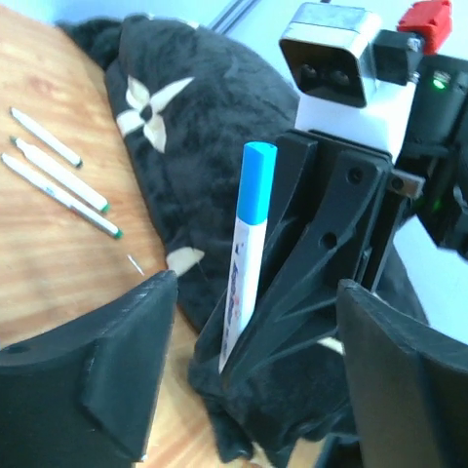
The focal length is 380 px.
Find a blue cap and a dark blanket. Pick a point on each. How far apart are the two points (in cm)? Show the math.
Blue cap: pixel (260, 155), depth ≈ 13.8 cm
Dark blanket: pixel (193, 95), depth ≈ 48.6 cm
Gap across the image ≈ 17.3 cm
Depth gap = 48.6 − 13.8 = 34.8 cm
Total distance = √(gap across the image² + depth gap²) = √(17.3² + 34.8²) = 38.9 cm
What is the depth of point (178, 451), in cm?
31.3
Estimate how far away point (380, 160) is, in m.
0.179
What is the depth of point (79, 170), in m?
0.423
